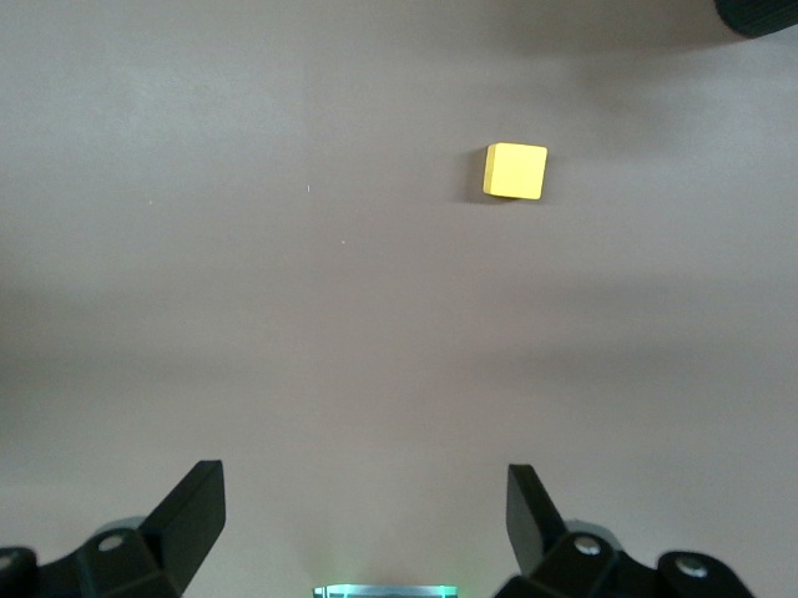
[INFO] forward distance from fingertips along the gripper's axis to the yellow block seen at (514, 167): 31.5 centimeters
[INFO] the yellow block seen at (514, 167) left-right relation to gripper: right
